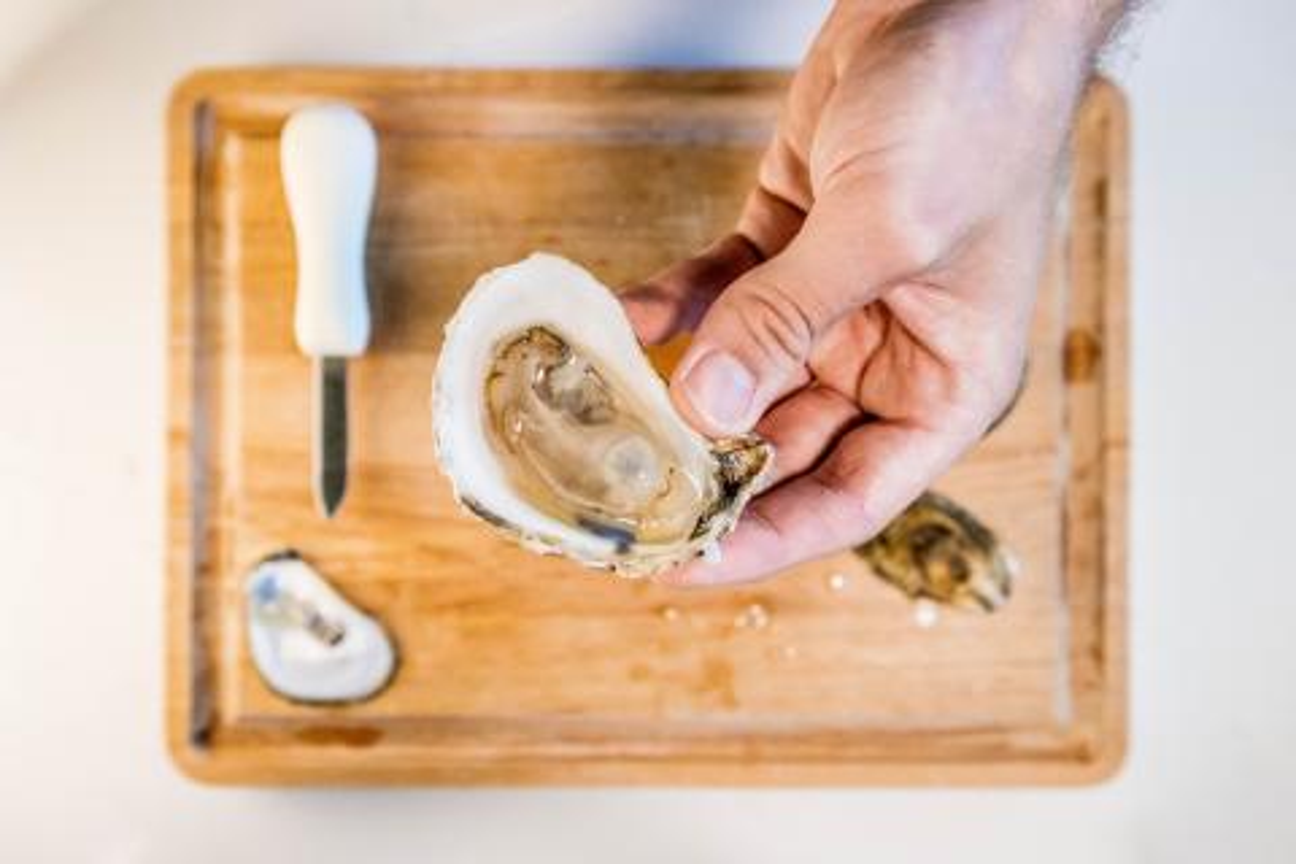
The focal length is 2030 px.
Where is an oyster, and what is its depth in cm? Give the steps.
Location: (579, 427)
Opposite edges: (457, 311), (706, 552)
Size in pixels = √((706 - 457)² + (552 - 311)²) = 347 px
Actual size ≈ 8.2 cm
Distance = focal length · actual size / size in pixels = 2030 · 8.2 / 347 = 48.0 cm
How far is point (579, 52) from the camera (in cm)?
56.2
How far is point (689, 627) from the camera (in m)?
0.556
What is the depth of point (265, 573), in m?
0.549
